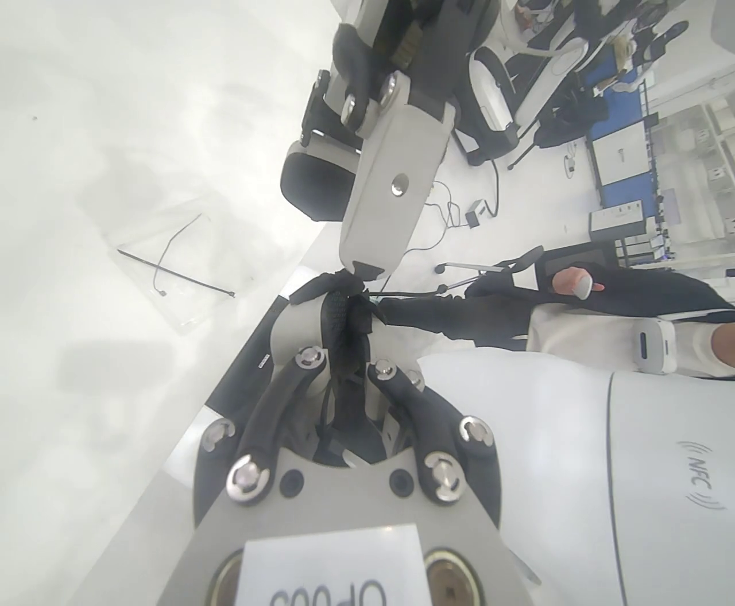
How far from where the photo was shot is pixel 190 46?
10.66 inches

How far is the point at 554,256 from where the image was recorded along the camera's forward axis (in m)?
1.181

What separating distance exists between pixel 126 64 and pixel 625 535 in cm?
54.6

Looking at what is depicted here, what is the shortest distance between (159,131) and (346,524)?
34.0 cm

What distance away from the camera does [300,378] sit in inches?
3.07

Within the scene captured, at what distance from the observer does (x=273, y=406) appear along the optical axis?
0.074m

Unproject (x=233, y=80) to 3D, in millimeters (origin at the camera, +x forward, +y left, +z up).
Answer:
(297, 139, 255)

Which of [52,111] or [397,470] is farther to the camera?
[52,111]

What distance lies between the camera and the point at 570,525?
0.616ft

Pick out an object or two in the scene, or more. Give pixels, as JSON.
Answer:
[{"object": "clear plastic bag", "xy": [172, 269]}]

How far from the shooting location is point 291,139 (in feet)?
1.113

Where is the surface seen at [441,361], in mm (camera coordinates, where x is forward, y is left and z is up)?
(333, -115, -79)

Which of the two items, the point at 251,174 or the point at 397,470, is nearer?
the point at 397,470

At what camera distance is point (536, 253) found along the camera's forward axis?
104.3 cm

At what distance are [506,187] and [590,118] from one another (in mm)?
770

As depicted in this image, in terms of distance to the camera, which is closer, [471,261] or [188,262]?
[188,262]

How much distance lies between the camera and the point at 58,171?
202 millimetres

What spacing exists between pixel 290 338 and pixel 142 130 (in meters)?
0.286
